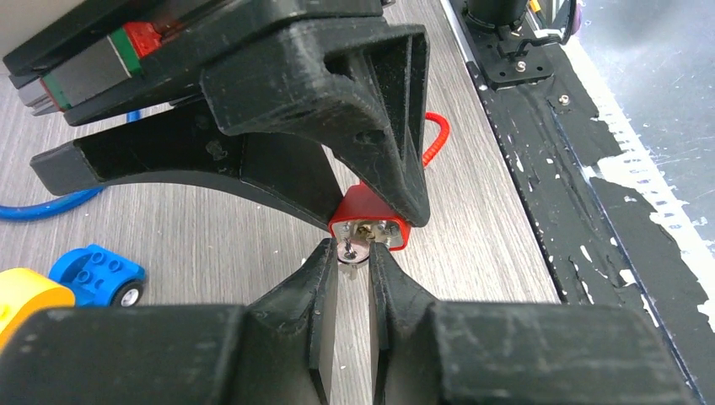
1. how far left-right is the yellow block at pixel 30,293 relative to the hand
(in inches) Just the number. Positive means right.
-7.6
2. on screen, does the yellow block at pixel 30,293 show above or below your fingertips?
below
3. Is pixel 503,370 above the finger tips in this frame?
no
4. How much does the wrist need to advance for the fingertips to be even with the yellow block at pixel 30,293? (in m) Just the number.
0.017
